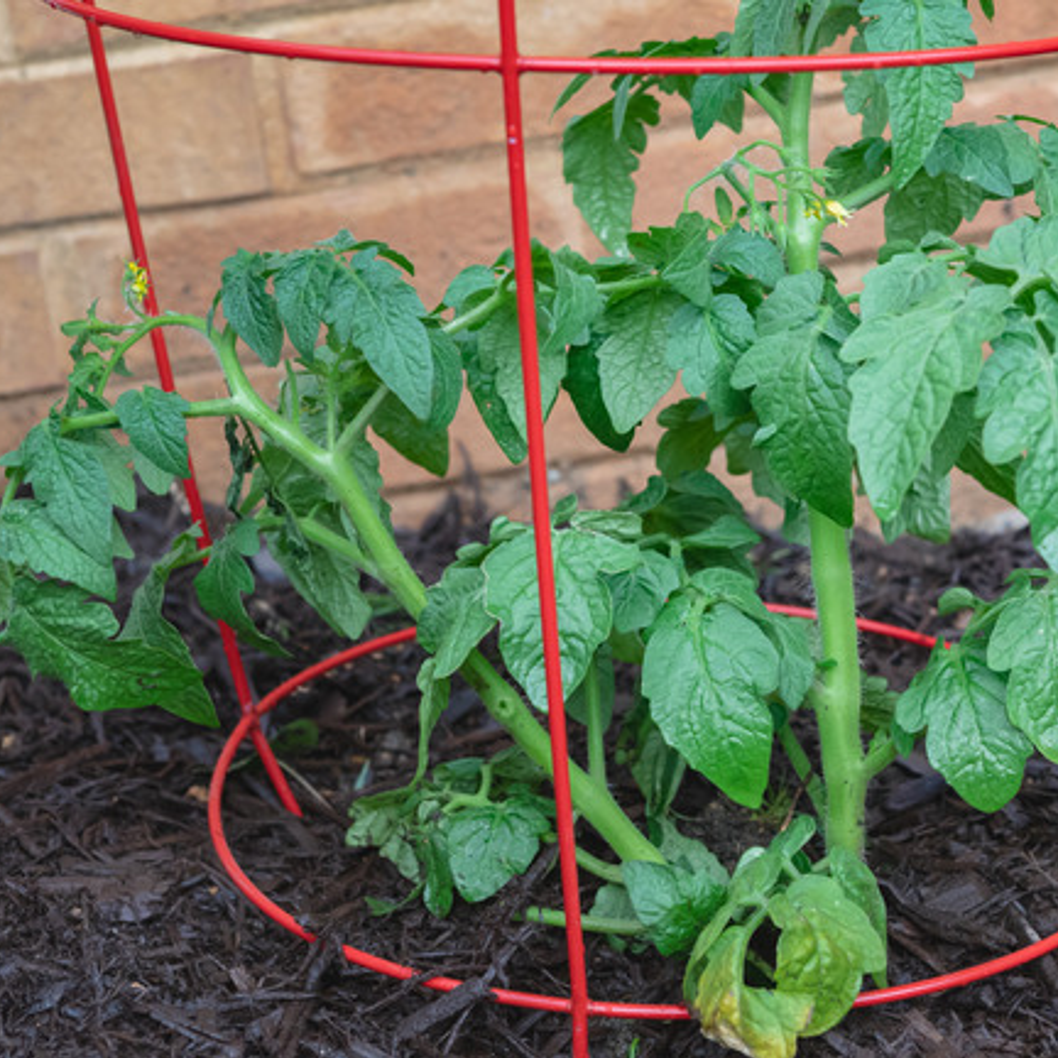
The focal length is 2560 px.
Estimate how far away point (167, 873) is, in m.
0.871
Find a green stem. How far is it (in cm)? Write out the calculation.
Location: (826, 566)
Opposite edges: (797, 82), (855, 853)
Size in pixels = √((855 - 797)² + (853 - 82)²) = 773 px
Real size ≈ 24.1 cm
Distance = focal length · real size / size in pixels = 2560 · 24.1 / 773 = 79.8 cm
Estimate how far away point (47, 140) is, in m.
1.060
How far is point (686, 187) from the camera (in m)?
1.095
